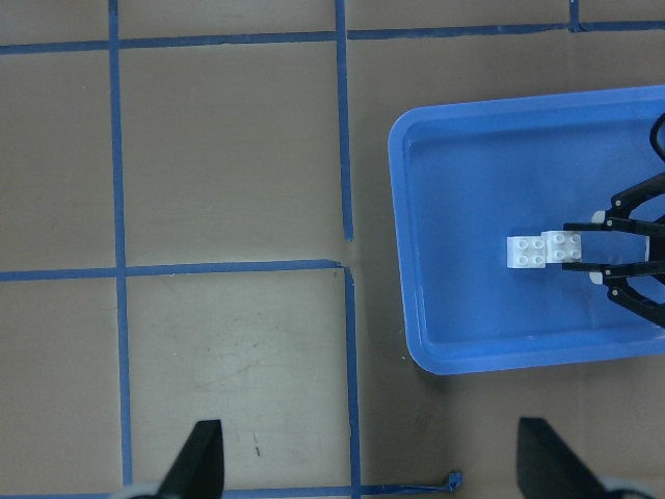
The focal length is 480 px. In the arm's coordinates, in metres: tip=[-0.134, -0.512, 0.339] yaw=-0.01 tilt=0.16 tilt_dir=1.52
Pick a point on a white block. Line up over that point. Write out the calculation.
White block: at (527, 254)
Spot straight below the gripper: (348, 320)
Gap right in the picture ≈ 0.181 m
Gap up in the picture ≈ 0.066 m
Picture right, in the arm's axes = (cos(yaw), sin(yaw)) = (cos(-0.01), sin(-0.01)) = (1.000, -0.010)
Picture up, in the arm's axes = (-sin(yaw), cos(yaw)) = (0.010, 1.000)
Move = gap right × picture right + gap up × picture up = 0.181 × (1.000, -0.010) + 0.066 × (0.010, 1.000) = (0.182, 0.064) m
Target = tip + move = (-0.134, -0.512) + (0.182, 0.064) = (0.048, -0.448) m
Length of the move = √(0.182² + 0.064²) = 0.193 m
Lined up already (within 0.02 m)? 0.193 ≥ 0.02, so no
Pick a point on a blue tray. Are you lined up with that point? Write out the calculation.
Blue tray: at (485, 172)
Spot straight below the gripper: (348, 320)
Gap right in the picture ≈ 0.147 m
Gap up in the picture ≈ 0.153 m
Picture right, in the arm's axes = (cos(yaw), sin(yaw)) = (cos(-0.01), sin(-0.01)) = (1.000, -0.010)
Picture up, in the arm's axes = (-sin(yaw), cos(yaw)) = (0.010, 1.000)
Move = gap right × picture right + gap up × picture up = 0.147 × (1.000, -0.010) + 0.153 × (0.010, 1.000) = (0.149, 0.152) m
Target = tip + move = (-0.134, -0.512) + (0.149, 0.152) = (0.015, -0.360) m
Length of the move = √(0.149² + 0.152²) = 0.213 m
Lined up (within 0.02 m)? 0.213 ≥ 0.02, so no
